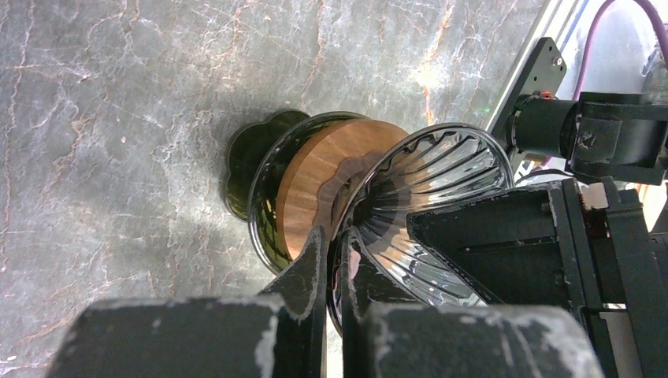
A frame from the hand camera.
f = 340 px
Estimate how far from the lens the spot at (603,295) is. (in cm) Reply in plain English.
The camera sees the spot at (603,295) at a depth of 12.7 centimeters.
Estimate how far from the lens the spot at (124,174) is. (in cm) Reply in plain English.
The camera sees the spot at (124,174) at a depth of 20.9 centimeters.
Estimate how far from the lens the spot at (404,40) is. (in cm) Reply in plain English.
The camera sees the spot at (404,40) at a depth of 29.5 centimeters.
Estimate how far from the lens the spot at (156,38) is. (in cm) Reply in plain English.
The camera sees the spot at (156,38) at a depth of 19.9 centimeters.
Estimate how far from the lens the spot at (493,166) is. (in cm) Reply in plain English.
The camera sees the spot at (493,166) at a depth of 17.6 centimeters.
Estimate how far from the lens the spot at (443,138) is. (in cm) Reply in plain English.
The camera sees the spot at (443,138) at a depth of 16.5 centimeters.
